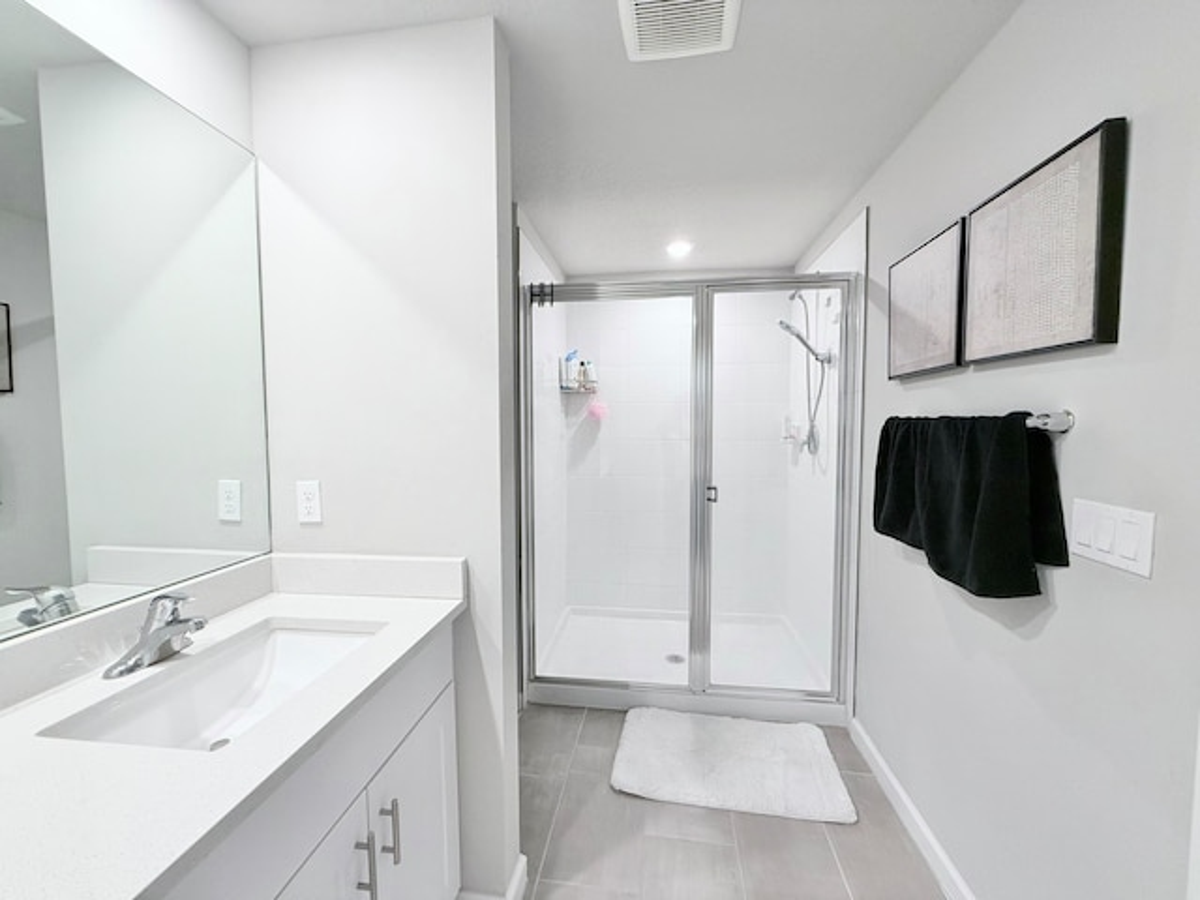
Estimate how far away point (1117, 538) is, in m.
0.968
